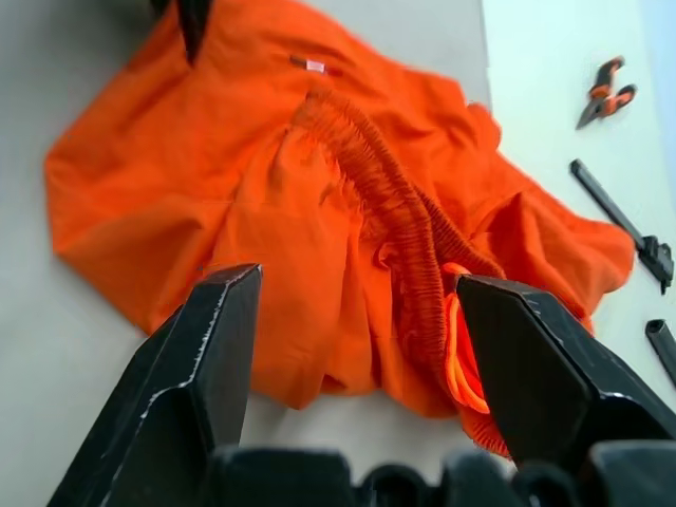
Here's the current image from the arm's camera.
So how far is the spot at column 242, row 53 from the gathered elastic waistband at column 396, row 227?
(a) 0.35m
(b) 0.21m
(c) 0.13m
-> c
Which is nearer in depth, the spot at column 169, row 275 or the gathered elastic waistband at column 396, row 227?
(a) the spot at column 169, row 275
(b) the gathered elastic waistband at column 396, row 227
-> a
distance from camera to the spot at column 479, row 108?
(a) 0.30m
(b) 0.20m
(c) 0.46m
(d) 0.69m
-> a
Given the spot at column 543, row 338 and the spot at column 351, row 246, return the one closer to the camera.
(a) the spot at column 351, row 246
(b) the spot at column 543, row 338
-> b
